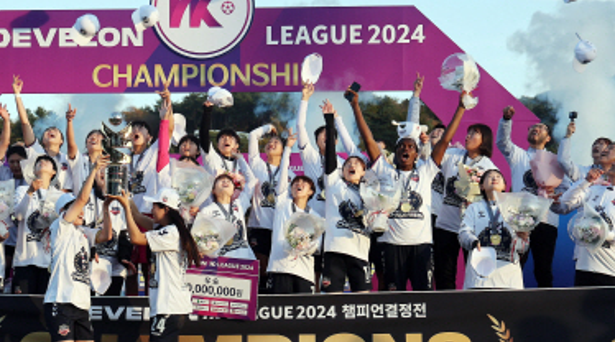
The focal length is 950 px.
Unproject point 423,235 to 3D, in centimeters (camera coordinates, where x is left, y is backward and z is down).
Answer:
(-101, -841, 57)

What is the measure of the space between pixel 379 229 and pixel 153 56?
578 cm

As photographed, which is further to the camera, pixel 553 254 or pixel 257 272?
pixel 553 254

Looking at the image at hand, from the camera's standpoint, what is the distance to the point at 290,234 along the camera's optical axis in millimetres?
8004

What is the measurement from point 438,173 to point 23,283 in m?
4.02

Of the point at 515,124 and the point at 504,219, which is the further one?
the point at 515,124

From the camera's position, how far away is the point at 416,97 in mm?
9636

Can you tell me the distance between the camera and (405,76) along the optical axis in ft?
42.3

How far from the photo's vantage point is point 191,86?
12938mm

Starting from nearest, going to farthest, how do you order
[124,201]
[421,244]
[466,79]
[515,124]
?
[124,201], [421,244], [466,79], [515,124]

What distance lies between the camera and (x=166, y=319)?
6969 millimetres

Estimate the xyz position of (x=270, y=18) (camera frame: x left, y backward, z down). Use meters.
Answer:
(0.51, -12.96, -2.08)

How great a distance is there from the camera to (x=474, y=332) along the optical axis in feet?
23.9

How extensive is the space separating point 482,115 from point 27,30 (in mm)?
6315

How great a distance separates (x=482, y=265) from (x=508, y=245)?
28 centimetres

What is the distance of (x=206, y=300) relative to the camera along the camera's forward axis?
24.0ft

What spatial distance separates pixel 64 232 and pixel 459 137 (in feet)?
23.0

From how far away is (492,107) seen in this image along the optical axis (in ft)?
41.9

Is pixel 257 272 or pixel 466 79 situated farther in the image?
pixel 466 79

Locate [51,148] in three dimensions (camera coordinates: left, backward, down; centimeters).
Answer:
(249, -911, -22)

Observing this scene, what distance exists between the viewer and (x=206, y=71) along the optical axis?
12.9 meters

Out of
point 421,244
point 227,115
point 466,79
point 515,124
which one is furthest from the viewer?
point 227,115

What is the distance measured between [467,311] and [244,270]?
1.73 m
